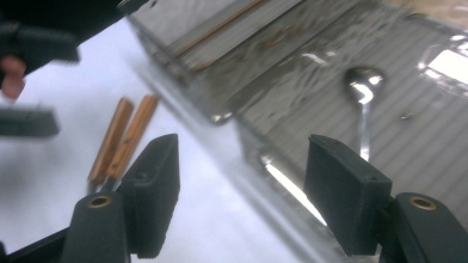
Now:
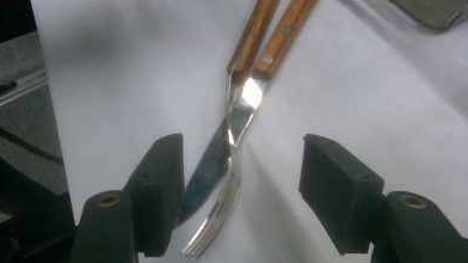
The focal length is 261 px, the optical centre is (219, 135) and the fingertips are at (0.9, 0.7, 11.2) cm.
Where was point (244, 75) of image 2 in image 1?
[100, 180]
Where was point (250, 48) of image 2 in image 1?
[101, 161]
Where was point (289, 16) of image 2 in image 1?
[129, 131]
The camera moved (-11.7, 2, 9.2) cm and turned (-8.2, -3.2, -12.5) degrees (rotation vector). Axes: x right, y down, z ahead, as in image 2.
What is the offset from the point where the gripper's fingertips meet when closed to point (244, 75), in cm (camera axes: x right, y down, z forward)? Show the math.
Same point in image 1: (100, 180)
Lens distortion: small
With the camera's turn undone = (100, 180) rotated by (8.2, 3.2, 12.5) degrees = (115, 118)
Shift in x = 115 - 244 = -129 px
Pixels from centre = 115 - 219 = -104 px
Depth = (focal length · move right - pixels from centre · move ahead) / shift = (261 · (-11.7) - (-104) · 9.2) / (-129) = (-3053.7 - (-956.8)) / (-129) = -2096.9 / (-129) = 16.3 cm
Right of the camera = (x - centre x) · depth / focal length = (244 - 219) · 16.3 / 261 = 1.6 cm
Down from the camera = (y - centre y) · depth / focal length = (75 - 135) · 16.3 / 261 = -3.7 cm
Offset = (right, down, depth) - fingertips = (1.6, -3.7, 16.3) - (0.9, 0.7, 11.2) = (0.7, -4.4, 5.1) cm
Would closing now pinch that exact spot? no
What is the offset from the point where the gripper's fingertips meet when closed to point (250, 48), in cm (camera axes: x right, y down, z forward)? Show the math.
Same point in image 1: (101, 161)
Lens distortion: small
With the camera's turn undone = (101, 161) rotated by (8.2, 3.2, 12.5) degrees = (119, 100)
Shift in x = 119 - 250 = -131 px
Pixels from centre = 119 - 219 = -100 px
Depth = (focal length · move right - pixels from centre · move ahead) / shift = (261 · (-11.7) - (-100) · 9.2) / (-131) = (-3053.7 - (-920)) / (-131) = -2133.7 / (-131) = 16.3 cm
Right of the camera = (x - centre x) · depth / focal length = (250 - 219) · 16.3 / 261 = 1.9 cm
Down from the camera = (y - centre y) · depth / focal length = (48 - 135) · 16.3 / 261 = -5.4 cm
Offset = (right, down, depth) - fingertips = (1.9, -5.4, 16.3) - (0.9, 0.7, 11.2) = (1.0, -6.1, 5.1) cm
Would closing now pinch that exact spot? no
